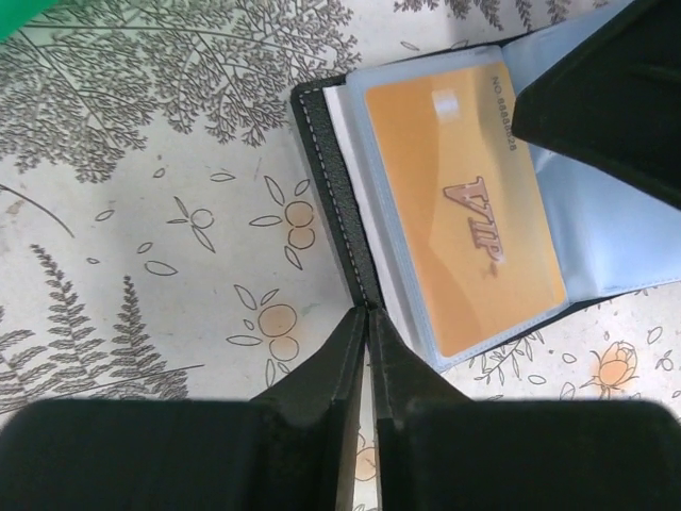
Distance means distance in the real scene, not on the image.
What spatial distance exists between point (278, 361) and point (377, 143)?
7.9cm

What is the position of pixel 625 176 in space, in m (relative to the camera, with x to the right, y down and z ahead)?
(0.066, -0.018, 0.101)

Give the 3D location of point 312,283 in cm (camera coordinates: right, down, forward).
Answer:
(-0.9, 1.0, 15.8)

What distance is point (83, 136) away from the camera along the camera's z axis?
0.488 ft

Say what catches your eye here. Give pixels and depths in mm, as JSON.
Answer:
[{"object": "gold credit card", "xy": [464, 202], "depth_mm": 142}, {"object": "open card holder", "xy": [334, 202], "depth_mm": 142}]

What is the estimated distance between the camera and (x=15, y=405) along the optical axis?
0.486 ft

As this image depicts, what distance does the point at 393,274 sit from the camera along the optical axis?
0.139m

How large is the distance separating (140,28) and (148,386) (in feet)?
0.377

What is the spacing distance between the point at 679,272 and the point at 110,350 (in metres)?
0.191

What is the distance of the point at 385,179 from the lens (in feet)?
0.441

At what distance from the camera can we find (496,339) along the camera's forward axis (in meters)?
0.146

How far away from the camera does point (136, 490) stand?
0.031m

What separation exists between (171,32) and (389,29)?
0.072 m

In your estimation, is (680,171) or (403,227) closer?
(680,171)

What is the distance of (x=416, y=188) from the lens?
0.137m

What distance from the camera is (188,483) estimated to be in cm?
3.1

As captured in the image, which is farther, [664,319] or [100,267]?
[664,319]

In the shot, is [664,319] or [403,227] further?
[664,319]
